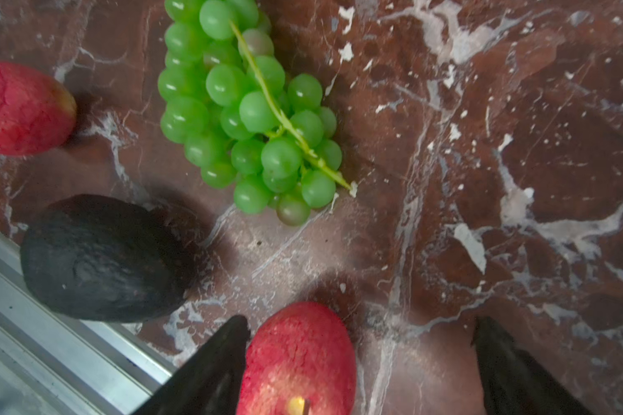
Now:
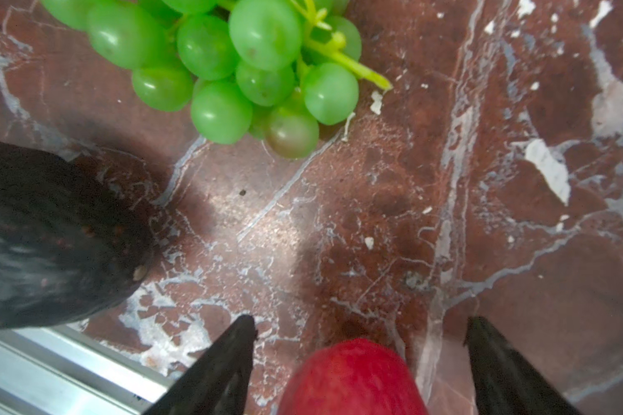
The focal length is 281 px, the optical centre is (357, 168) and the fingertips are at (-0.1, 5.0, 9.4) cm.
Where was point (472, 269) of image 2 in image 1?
[415, 315]
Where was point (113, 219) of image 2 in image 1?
[176, 254]
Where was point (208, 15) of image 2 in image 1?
[251, 139]
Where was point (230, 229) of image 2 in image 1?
[247, 268]
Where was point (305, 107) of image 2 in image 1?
[302, 196]
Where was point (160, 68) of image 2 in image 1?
[218, 164]
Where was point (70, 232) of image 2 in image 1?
[153, 261]
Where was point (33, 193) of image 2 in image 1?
[135, 236]
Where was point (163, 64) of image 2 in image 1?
[221, 161]
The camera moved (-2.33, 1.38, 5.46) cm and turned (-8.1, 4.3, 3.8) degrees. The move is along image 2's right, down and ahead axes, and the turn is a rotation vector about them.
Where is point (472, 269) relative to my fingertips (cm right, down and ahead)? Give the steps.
In image 1: (415, 315)
Lens distortion: small
With the camera's turn undone = (415, 315) rotated by (8.1, -4.3, -3.8) degrees = (398, 263)
Parallax in x = 398 - 472 = -74 px
Pixels from centre = 398 - 357 = 41 px
Depth = (focal length * move right - pixels from centre * move ahead) / parallax = (281 * (-2.33) - 41 * 5.46) / (-74) = (-654.73 - 223.86) / (-74) = -878.59 / (-74) = 11.9 cm
Right of the camera ~ 4.9 cm
Down from the camera ~ 4.0 cm
From the fingertips = (right, down, depth) - fingertips = (4.9, 4.0, 11.9) - (-0.1, 5.0, 9.4) = (5.0, -1.0, 2.5) cm
Would closing now pinch that exact spot? no
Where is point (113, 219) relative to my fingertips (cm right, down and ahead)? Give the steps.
In image 1: (176, 254)
Lens distortion: small
With the camera's turn undone = (176, 254) rotated by (8.1, -4.3, -3.8) degrees = (157, 228)
Parallax in x = 157 - 113 = 44 px
Pixels from centre = 157 - 357 = -200 px
Depth = (focal length * move right - pixels from centre * move ahead) / parallax = (281 * (-2.33) - (-200) * 5.46) / 44 = (-654.73 - (-1092)) / 44 = 437.27 / 44 = 9.9 cm
Right of the camera = (x - centre x) * depth / focal length = (113 - 357) * 9.9 / 281 = -8.6 cm
Down from the camera = (y - centre y) * depth / focal length = (219 - 168) * 9.9 / 281 = 1.8 cm
From the fingertips = (right, down, depth) - fingertips = (-8.6, 1.8, 9.9) - (-0.1, 5.0, 9.4) = (-8.5, -3.2, 0.5) cm
Would closing now pinch that exact spot? no
